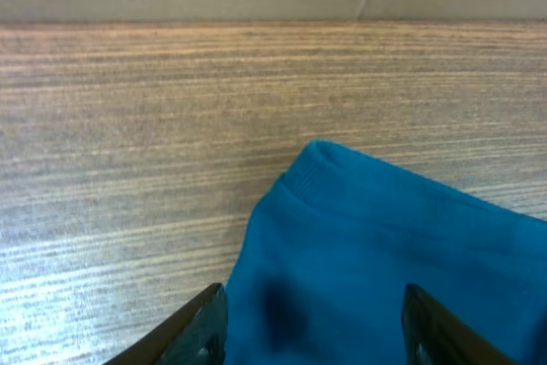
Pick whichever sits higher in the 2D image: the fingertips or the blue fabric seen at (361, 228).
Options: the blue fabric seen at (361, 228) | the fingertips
the blue fabric seen at (361, 228)
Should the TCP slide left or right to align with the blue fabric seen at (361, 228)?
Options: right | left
right
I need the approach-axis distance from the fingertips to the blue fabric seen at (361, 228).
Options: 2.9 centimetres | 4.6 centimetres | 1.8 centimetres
4.6 centimetres
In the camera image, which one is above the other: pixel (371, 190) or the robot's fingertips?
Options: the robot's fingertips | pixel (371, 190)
pixel (371, 190)
